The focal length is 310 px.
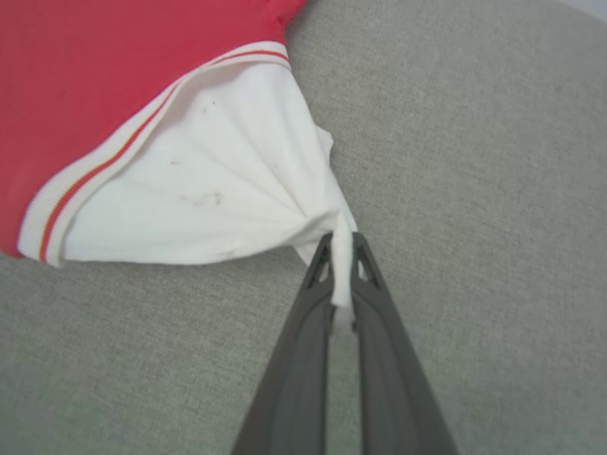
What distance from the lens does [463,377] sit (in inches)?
5.94

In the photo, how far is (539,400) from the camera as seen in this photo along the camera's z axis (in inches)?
5.86

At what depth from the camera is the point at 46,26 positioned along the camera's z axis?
0.633 ft

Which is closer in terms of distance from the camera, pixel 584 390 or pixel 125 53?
pixel 584 390

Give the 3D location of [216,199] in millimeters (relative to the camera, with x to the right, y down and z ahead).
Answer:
(-40, -13, 150)

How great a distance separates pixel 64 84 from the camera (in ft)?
0.596

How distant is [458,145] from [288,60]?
117 mm

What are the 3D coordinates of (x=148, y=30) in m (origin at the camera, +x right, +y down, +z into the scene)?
(-0.094, -0.121, 0.194)

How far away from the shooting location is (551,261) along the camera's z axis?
0.167 metres

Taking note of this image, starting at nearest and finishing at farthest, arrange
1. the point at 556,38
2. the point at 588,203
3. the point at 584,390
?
1. the point at 584,390
2. the point at 588,203
3. the point at 556,38

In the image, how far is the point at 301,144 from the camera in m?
0.151

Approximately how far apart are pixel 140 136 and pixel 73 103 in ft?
0.154

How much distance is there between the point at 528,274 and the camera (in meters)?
0.165

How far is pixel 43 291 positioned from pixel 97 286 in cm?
2.7

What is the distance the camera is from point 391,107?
19.2 cm

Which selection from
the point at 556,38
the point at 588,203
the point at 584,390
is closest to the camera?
the point at 584,390

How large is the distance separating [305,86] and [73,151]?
0.432 ft

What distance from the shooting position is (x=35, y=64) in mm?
185

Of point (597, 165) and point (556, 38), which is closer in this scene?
point (597, 165)

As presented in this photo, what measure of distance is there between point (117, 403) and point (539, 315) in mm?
224

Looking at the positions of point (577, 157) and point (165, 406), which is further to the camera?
point (577, 157)

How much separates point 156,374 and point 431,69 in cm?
24.6

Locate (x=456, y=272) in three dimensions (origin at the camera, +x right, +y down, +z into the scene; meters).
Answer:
(0.086, 0.025, 0.164)
